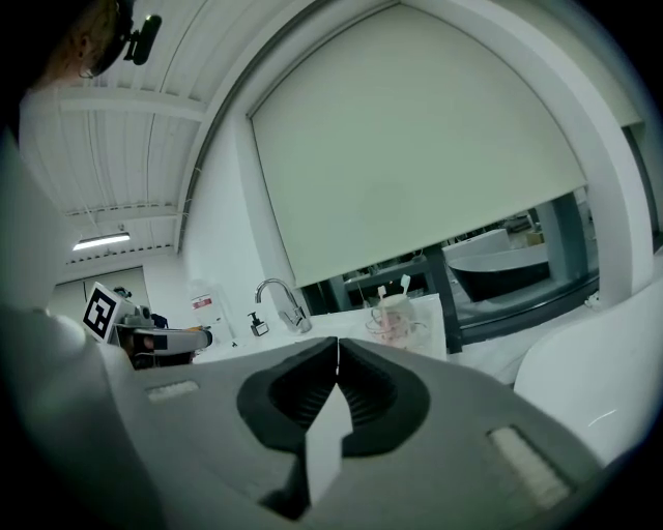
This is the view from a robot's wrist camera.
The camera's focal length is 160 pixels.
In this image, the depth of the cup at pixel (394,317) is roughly 346 mm.
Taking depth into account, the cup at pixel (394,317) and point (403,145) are 650 mm apart.
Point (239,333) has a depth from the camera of 1311 mm.
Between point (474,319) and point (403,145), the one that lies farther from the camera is point (474,319).
